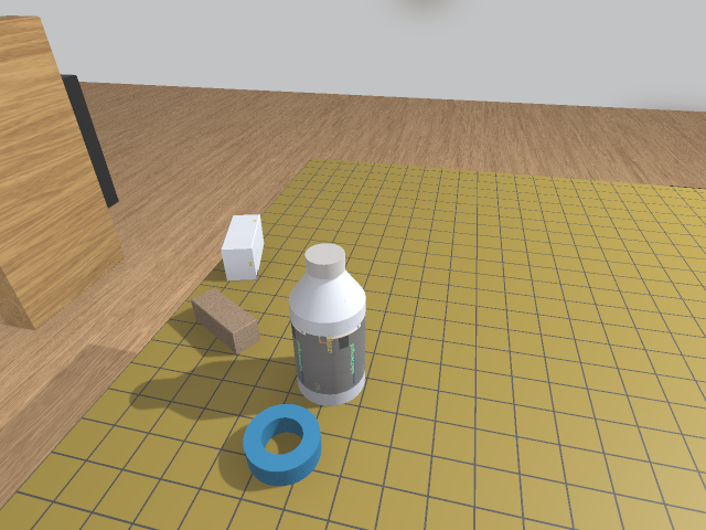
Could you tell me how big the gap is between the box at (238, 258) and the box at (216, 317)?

50 millimetres

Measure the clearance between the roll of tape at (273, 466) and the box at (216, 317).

89 millimetres

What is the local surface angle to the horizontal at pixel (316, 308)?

56°

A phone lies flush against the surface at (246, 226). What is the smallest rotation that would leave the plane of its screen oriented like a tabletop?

0°

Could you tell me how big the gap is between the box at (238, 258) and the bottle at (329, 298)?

153 millimetres

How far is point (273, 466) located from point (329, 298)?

126 millimetres

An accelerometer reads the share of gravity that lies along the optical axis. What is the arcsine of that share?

34°

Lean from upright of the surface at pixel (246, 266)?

0°

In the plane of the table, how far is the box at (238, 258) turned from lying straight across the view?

86°

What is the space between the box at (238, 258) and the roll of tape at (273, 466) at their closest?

208 millimetres

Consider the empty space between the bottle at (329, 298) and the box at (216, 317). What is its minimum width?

59 millimetres

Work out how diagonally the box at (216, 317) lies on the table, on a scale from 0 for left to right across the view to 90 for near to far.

43°

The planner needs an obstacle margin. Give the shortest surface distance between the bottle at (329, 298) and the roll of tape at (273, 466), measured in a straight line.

20 millimetres

